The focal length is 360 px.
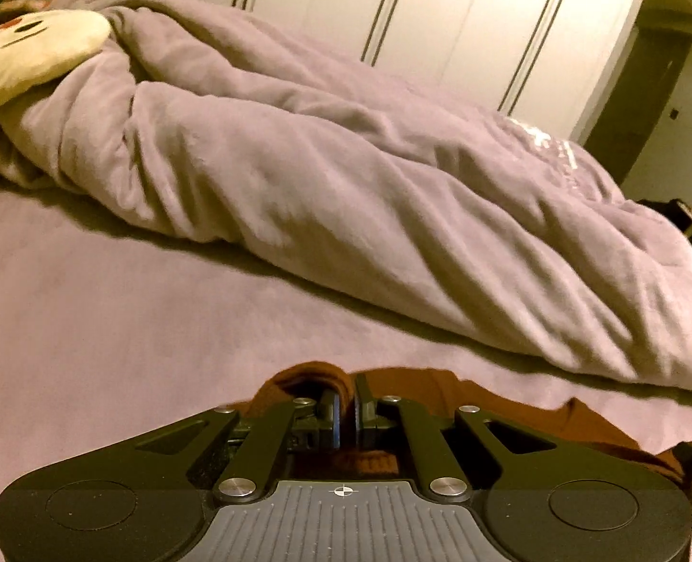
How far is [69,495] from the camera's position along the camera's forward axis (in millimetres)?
45

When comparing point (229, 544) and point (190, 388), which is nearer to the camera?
point (229, 544)

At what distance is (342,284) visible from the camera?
342mm

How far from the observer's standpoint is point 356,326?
335 mm

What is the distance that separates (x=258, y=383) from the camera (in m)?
0.26

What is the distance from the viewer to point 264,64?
0.52 meters

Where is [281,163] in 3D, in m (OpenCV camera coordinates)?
(-0.059, -0.108, 0.315)

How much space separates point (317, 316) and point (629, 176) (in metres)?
3.31

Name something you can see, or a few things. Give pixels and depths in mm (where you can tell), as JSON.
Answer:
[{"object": "heaped duvet", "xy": [341, 172], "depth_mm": 325}, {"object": "cream plush toy", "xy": [26, 53]}, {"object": "mauve sheet", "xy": [102, 316], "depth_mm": 257}]

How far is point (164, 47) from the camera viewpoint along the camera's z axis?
0.46 m

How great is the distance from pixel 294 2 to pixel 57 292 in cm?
194.1

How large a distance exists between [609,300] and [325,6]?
191.5cm

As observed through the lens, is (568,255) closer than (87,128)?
No

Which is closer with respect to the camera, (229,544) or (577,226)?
(229,544)

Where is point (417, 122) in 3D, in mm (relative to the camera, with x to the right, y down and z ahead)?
(98, -218, 455)

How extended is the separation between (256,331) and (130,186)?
0.20 m

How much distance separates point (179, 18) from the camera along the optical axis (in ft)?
1.65

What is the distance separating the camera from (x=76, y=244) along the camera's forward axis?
29.8 centimetres
